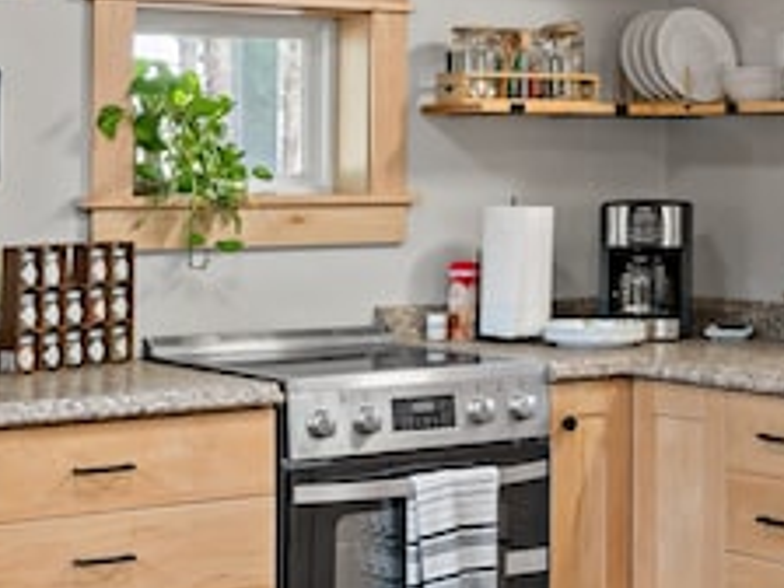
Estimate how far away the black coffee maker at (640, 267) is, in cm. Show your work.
Edge pixels: (680, 200), (680, 336)
Real size ≈ 31.4 cm
Size in pixels = 336 - 200 = 136 px
Focal length ≈ 2120 px
Depth = focal length × real size / size in pixels = 2120 × 31.4 / 136 = 489.5 cm
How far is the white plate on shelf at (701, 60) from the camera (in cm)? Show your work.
Edge pixels: (696, 8), (696, 102)
Real size ≈ 22.5 cm
Size in pixels = 102 - 8 = 94 px
Depth = focal length × real size / size in pixels = 2120 × 22.5 / 94 = 507.4 cm
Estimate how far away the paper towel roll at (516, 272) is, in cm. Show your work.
Edge pixels: (518, 204), (514, 340)
Real size ≈ 30.6 cm
Size in pixels = √((518 - 514)² + (340 - 204)²) = 136 px
Depth = focal length × real size / size in pixels = 2120 × 30.6 / 136 = 477.0 cm
